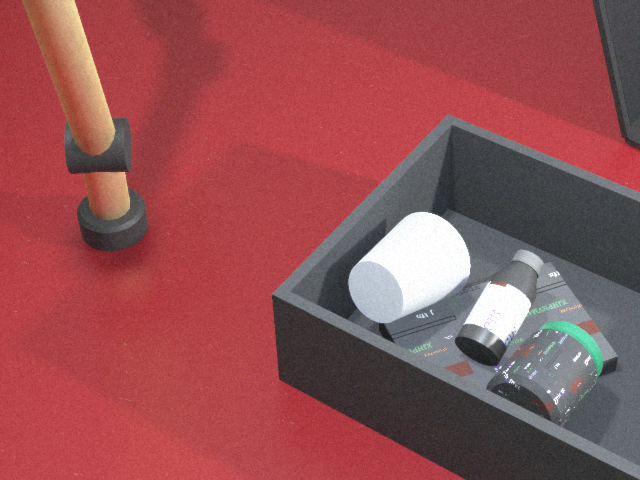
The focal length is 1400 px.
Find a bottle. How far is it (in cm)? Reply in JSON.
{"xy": [500, 310], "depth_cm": 128.6}
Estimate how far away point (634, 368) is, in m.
1.331
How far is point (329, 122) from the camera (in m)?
1.609
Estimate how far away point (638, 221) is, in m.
1.341
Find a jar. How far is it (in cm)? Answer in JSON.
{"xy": [550, 372], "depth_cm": 120.4}
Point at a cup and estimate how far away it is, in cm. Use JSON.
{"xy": [410, 268], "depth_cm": 128.4}
